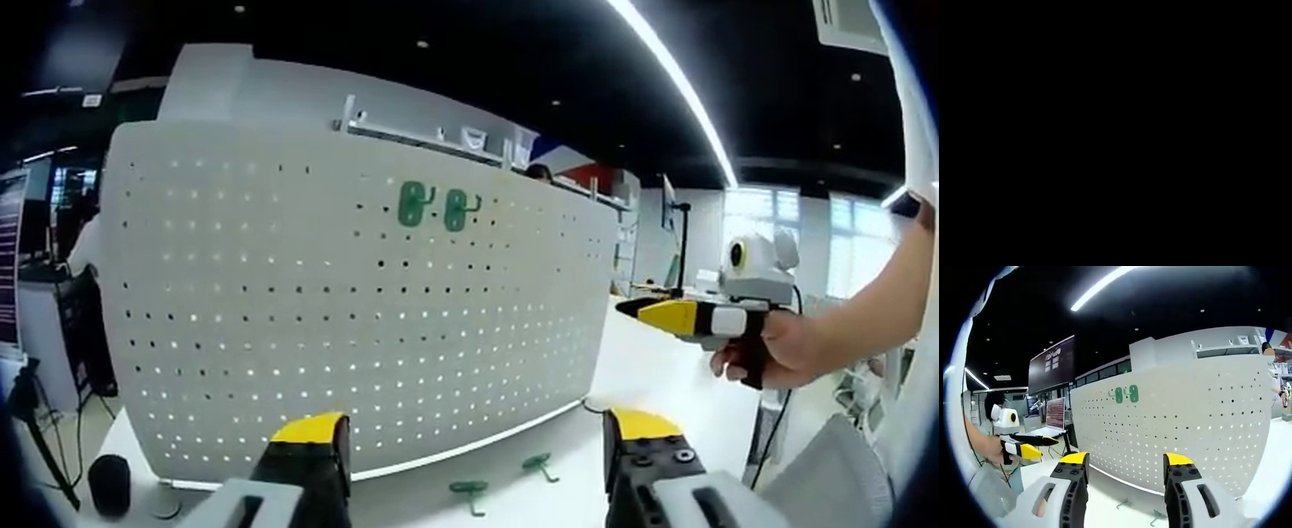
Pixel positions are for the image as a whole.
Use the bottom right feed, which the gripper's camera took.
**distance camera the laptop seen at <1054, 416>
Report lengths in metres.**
0.80 metres

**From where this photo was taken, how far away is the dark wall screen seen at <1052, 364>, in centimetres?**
69 centimetres

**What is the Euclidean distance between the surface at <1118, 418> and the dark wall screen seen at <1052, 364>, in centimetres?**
70 centimetres

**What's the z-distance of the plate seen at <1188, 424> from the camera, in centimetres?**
21 centimetres

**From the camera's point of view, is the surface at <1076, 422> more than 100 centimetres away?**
nope

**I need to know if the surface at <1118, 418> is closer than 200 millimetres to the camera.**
nope

